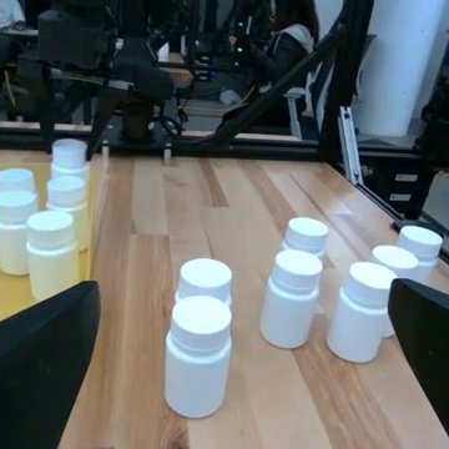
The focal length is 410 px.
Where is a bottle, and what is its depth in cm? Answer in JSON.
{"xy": [200, 334], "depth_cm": 22.6}
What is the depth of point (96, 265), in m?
0.40
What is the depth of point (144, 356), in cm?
29.9
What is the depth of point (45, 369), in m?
0.08
